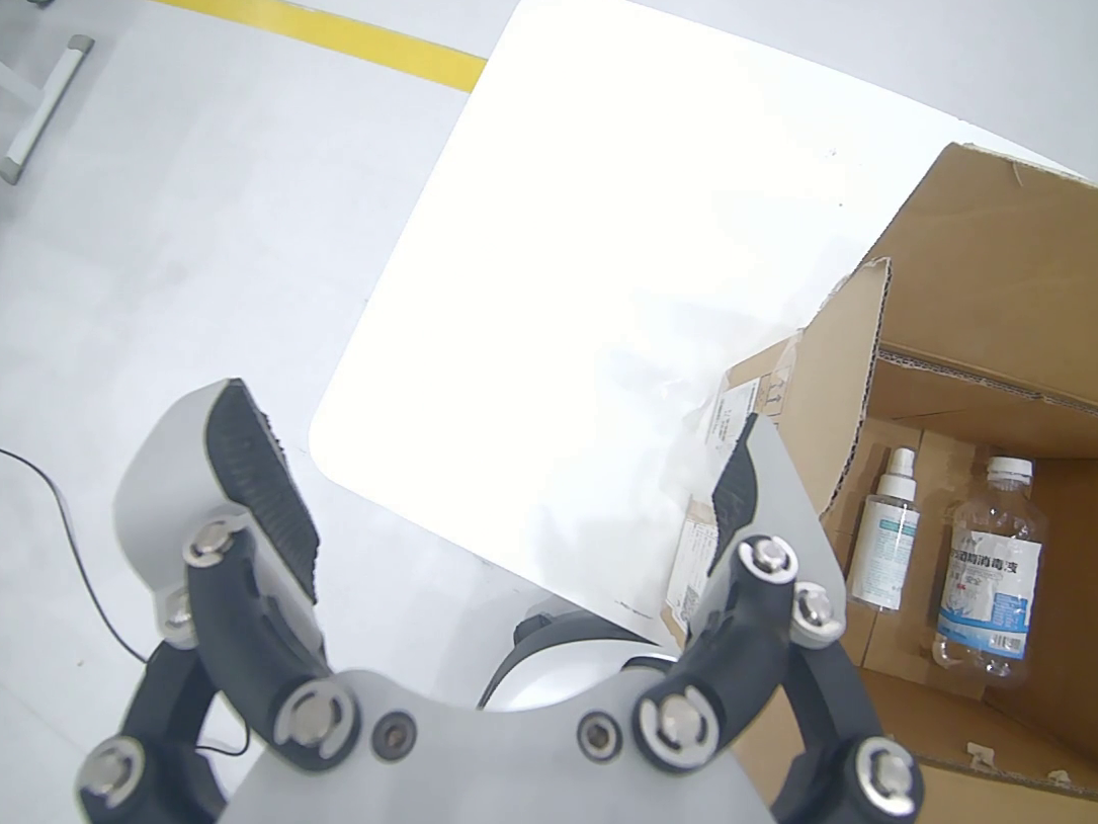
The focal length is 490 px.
How far is the small white spray bottle near column 888, row 531 from me, looking through this camera? A rough figure will do. Answer: approx. 39 centimetres
Give me the depth of the white cap near column 1010, row 470. A rough figure will do. Answer: approx. 37 centimetres
How long is it, the small white spray bottle near column 888, row 531? A rough figure will do. Answer: approx. 14 centimetres
